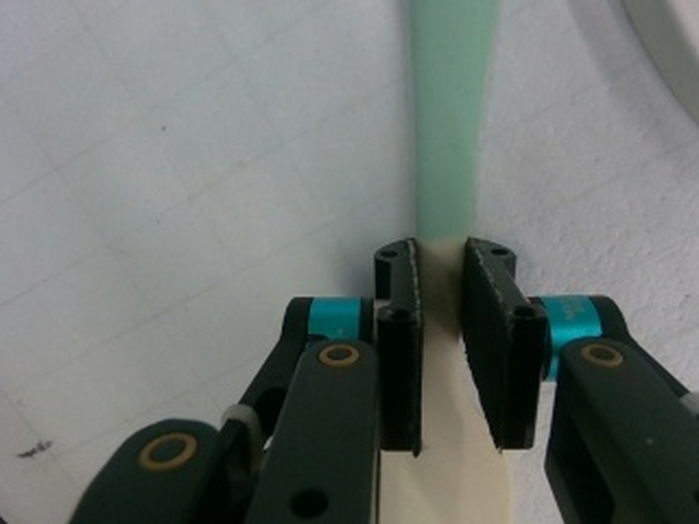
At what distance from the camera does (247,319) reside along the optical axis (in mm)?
114

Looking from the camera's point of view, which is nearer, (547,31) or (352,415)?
(352,415)

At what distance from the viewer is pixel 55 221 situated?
0.11 metres

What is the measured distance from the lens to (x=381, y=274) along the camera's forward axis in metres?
0.09

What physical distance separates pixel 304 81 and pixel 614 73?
0.206ft

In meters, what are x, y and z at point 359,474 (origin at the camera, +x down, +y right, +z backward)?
(0.022, 0.001, -0.050)

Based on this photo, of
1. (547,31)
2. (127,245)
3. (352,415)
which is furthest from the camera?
(127,245)

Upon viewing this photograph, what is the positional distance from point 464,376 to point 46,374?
103mm

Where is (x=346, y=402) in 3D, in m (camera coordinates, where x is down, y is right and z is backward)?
(0.018, 0.000, -0.060)

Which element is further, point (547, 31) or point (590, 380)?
point (547, 31)

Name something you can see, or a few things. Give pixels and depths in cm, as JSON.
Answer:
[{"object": "cream blade", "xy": [457, 448], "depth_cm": 10.1}, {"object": "mint-green handle", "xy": [453, 121], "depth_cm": 9.7}]

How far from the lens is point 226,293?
11.3 centimetres

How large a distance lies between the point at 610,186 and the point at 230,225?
8.3cm

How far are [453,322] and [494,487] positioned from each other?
0.04 metres

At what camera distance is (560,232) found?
0.10 meters

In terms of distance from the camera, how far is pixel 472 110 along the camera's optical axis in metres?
0.10

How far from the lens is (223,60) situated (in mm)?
100

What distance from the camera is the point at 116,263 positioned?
0.12 metres
